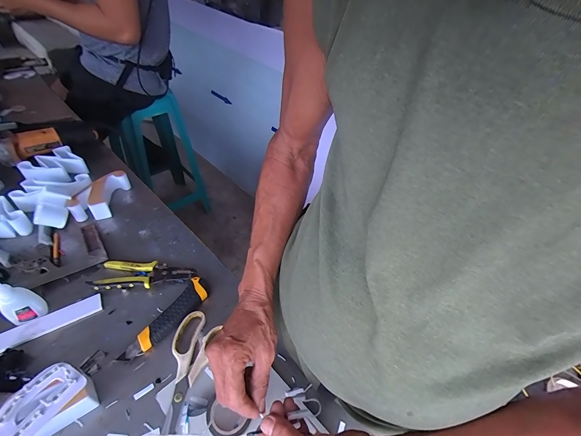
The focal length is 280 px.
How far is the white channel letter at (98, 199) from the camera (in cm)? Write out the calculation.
Opposite edges: (74, 219), (129, 179)
Actual size across the line of sight ≈ 14.9 cm
Apparent size = sqrt((129 - 74)^2 + (219 - 179)^2) = 68 px
Depth = focal length * actual size / apparent size = 280 * 14.9 / 68 = 61.4 cm
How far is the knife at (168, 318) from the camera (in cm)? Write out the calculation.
Opposite edges: (203, 278), (125, 361)
Actual size across the line of sight ≈ 18.6 cm
Apparent size = sqrt((203 - 125)^2 + (361 - 278)^2) = 114 px
Depth = focal length * actual size / apparent size = 280 * 18.6 / 114 = 45.7 cm
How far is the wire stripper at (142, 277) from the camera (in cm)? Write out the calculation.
Opposite edges: (86, 282), (192, 278)
Actual size across the line of sight ≈ 19.1 cm
Apparent size = sqrt((192 - 86)^2 + (282 - 278)^2) = 106 px
Depth = focal length * actual size / apparent size = 280 * 19.1 / 106 = 50.5 cm
